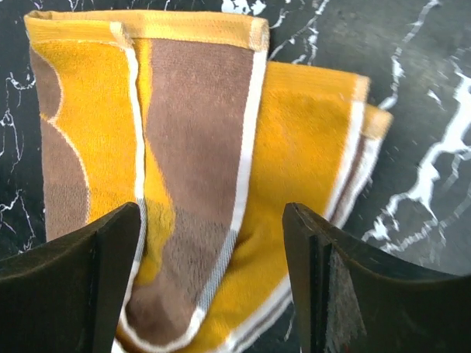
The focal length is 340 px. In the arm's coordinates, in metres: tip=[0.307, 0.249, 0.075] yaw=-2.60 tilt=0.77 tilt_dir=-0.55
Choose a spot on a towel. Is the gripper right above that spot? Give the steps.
Towel: pixel (220, 157)
Spot straight below the gripper: (240, 188)
Offset right in the picture ~ -0.013 m
Offset up in the picture ~ 0.016 m
Picture right, in the arm's axes = (cos(yaw), sin(yaw)) = (cos(-2.60), sin(-2.60)) = (-0.857, -0.516)
Picture up, in the arm's axes = (-sin(yaw), cos(yaw)) = (0.516, -0.857)
Move = offset right * picture right + offset up * picture up = -0.013 * (-0.857, -0.516) + 0.016 * (0.516, -0.857) = (0.019, -0.007) m
New position = tip + move = (0.307, 0.249) + (0.019, -0.007) = (0.326, 0.242) m
Length of the move = sqrt(0.019**2 + (-0.007)**2) = 0.02025 m
Lined up (within 0.02 m)? 0.02025 >= 0.02, so no
